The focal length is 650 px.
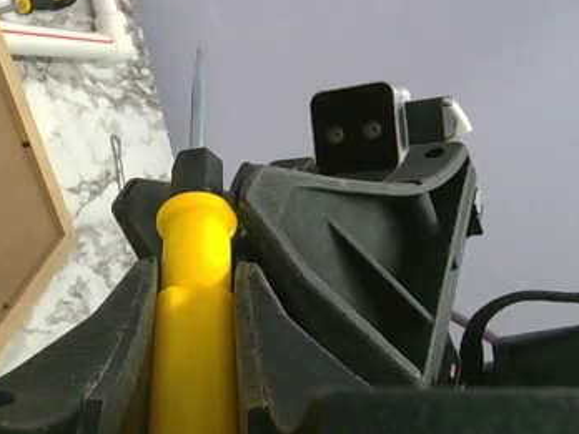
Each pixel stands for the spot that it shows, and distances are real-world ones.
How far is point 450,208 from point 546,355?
82mm

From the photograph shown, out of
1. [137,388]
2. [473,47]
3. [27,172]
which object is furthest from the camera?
[473,47]

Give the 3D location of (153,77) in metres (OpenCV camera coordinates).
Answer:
(-0.175, -0.180, 0.821)

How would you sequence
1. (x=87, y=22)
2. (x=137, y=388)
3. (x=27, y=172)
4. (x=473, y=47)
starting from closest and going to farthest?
(x=137, y=388)
(x=27, y=172)
(x=87, y=22)
(x=473, y=47)

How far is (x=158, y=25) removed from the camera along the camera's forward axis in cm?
80.7

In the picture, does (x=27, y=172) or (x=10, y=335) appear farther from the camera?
(x=27, y=172)

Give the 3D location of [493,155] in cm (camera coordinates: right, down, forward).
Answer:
(23.2, -7.1, 76.9)

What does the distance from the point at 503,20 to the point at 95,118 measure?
0.458 meters

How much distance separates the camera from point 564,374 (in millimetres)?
260

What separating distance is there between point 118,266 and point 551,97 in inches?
19.86

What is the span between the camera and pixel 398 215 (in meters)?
0.211

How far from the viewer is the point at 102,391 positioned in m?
0.076

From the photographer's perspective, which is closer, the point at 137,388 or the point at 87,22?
the point at 137,388

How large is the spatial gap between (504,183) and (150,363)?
0.721 m

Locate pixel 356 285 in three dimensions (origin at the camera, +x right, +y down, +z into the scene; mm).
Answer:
(18, 19, 186)

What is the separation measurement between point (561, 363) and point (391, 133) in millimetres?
113

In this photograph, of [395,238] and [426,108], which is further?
[426,108]

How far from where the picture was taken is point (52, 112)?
55.4 cm

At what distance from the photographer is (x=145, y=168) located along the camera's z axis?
721 mm

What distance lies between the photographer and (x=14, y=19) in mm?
520

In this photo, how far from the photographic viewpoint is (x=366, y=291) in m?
0.190

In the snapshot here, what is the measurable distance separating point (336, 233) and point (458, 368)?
0.134m

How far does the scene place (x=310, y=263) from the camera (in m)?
0.165
